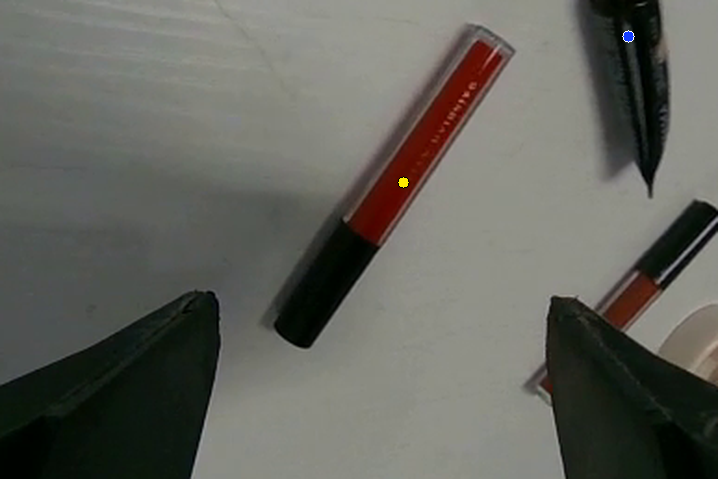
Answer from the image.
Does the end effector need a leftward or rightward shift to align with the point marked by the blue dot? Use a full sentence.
Measured against the claw, the point marked by the blue dot lies right.
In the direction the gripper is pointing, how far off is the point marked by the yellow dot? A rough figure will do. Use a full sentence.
To be level with the point marked by the yellow dot, the gripper must still advance 0.06 m.
